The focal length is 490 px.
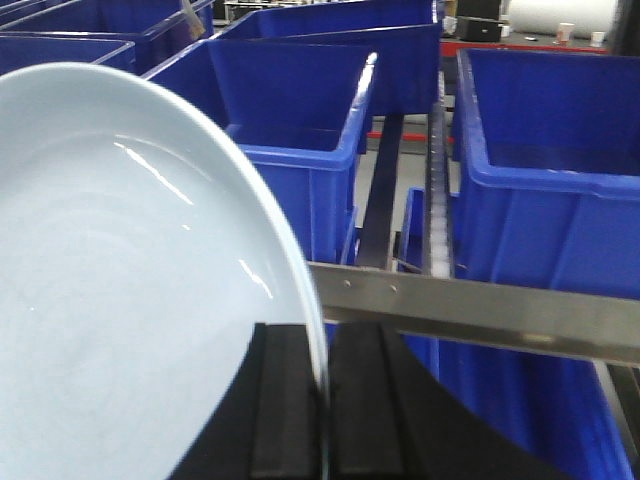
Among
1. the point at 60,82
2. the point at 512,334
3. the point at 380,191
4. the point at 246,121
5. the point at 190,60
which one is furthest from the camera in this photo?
the point at 246,121

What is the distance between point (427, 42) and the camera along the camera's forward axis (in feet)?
2.99

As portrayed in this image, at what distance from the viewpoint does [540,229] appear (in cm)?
52.6

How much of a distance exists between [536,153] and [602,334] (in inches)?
17.81

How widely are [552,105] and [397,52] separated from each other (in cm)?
29.4

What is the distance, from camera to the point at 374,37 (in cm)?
91.4

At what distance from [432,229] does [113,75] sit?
1.969 feet

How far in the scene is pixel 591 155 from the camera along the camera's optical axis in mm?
902

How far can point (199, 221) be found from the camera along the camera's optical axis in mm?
157

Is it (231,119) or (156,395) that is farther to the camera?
(231,119)

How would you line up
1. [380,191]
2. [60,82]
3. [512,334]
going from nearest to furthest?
[60,82] < [512,334] < [380,191]

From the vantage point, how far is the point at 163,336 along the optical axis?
159 mm

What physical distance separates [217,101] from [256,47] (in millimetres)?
141

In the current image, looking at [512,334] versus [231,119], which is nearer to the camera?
[512,334]

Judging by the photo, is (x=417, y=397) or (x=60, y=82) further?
(x=60, y=82)

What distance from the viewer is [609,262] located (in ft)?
1.74

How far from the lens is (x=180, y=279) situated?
158mm

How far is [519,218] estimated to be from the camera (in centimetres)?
52.5

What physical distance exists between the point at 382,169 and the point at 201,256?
71.1 cm

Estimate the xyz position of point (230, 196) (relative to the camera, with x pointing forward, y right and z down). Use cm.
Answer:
(15.0, -2.7, -0.8)

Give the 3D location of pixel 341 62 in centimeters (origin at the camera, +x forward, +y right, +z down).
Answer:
(92.8, 4.2, -30.2)

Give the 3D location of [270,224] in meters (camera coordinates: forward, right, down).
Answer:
(0.138, -0.014, 0.000)

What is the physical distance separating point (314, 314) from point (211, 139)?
0.187 ft
